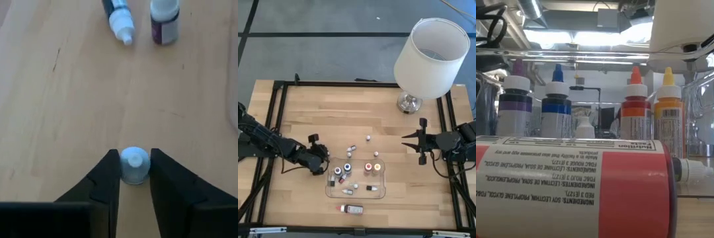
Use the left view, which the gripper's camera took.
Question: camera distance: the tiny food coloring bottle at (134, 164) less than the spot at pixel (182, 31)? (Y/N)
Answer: Y

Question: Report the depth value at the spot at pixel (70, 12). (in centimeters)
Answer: 19.6

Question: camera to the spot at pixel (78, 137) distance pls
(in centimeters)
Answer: 15.2

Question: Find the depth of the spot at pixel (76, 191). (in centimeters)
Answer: 6.3

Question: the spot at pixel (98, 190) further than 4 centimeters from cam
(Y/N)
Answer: Y

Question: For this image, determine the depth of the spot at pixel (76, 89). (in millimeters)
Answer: 166

